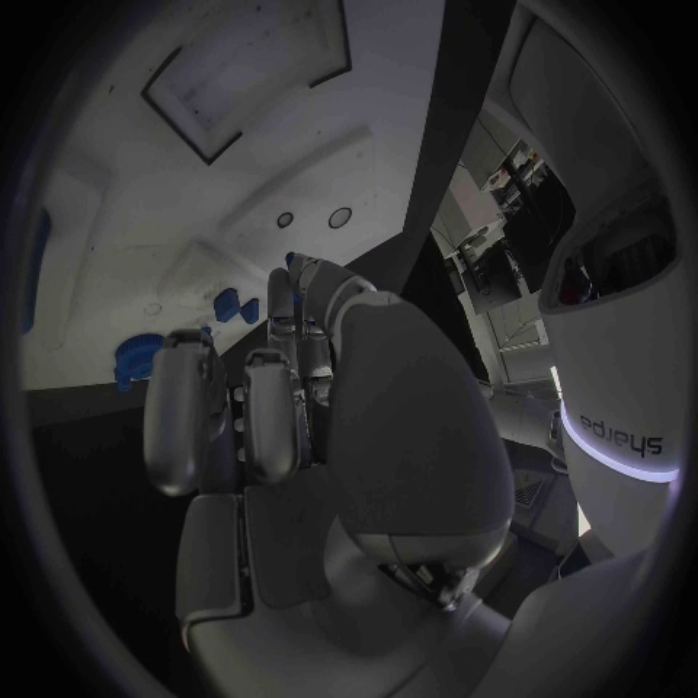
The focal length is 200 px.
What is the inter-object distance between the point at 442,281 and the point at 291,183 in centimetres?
141.7

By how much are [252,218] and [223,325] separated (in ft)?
0.444

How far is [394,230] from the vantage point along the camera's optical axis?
9.39 inches

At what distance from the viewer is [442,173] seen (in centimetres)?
17.0

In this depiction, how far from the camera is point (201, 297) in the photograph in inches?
5.64

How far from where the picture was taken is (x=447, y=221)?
125.1cm

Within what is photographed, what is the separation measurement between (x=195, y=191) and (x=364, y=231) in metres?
0.165

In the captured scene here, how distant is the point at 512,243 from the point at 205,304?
130.3 centimetres

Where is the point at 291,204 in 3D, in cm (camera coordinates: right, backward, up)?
(-3.6, -11.7, 7.8)

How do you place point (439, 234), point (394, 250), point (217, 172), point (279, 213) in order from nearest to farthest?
1. point (217, 172)
2. point (279, 213)
3. point (394, 250)
4. point (439, 234)

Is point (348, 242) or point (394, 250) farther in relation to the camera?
point (394, 250)

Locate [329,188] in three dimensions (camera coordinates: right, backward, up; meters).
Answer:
(-0.011, -0.120, 0.090)

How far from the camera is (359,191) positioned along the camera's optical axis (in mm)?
138

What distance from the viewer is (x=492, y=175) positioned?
63.0cm

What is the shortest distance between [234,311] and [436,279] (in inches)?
55.48

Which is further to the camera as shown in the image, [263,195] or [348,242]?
[348,242]

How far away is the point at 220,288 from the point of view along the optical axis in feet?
0.490

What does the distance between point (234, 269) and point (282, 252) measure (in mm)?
44

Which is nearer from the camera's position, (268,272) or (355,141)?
(355,141)

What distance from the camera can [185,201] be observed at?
7.4 cm

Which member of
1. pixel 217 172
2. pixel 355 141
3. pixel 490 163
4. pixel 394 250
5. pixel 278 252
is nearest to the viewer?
pixel 217 172

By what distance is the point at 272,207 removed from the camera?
11.1cm

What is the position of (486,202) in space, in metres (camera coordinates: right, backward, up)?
(1.066, -1.090, 0.877)
